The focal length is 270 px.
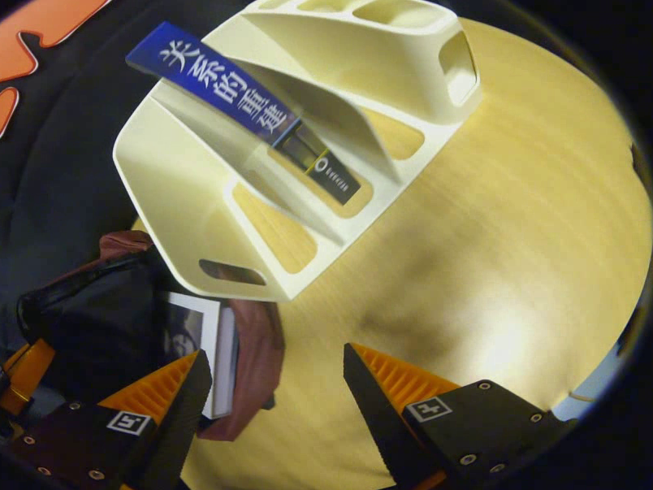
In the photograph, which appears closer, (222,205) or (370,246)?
(370,246)

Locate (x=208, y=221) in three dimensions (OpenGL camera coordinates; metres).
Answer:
(-0.126, 0.030, -0.265)

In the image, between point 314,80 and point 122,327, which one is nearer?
point 122,327

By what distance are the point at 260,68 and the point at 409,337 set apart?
27.5 centimetres

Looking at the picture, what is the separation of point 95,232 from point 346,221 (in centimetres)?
60.0

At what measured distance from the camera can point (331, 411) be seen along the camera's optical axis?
210 millimetres

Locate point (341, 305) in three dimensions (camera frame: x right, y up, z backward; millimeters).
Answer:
(15, -62, -239)

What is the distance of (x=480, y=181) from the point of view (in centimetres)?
20.6

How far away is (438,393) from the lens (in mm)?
87

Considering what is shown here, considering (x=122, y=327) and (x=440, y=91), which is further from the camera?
(x=122, y=327)

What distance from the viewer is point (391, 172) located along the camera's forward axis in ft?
0.729

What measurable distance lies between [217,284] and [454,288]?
0.629 feet

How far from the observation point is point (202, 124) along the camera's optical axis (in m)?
0.267

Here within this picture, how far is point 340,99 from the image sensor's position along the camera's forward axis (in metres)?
0.140

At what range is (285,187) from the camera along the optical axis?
0.985ft

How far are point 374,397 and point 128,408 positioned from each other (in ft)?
0.344

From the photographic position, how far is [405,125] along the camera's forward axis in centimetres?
25.3

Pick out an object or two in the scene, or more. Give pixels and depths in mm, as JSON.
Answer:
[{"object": "blue book", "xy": [229, 97], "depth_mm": 112}, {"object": "white book", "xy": [205, 336], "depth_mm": 245}, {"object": "bookshelf", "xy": [196, 190], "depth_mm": 310}, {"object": "bag", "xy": [257, 353], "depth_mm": 231}]
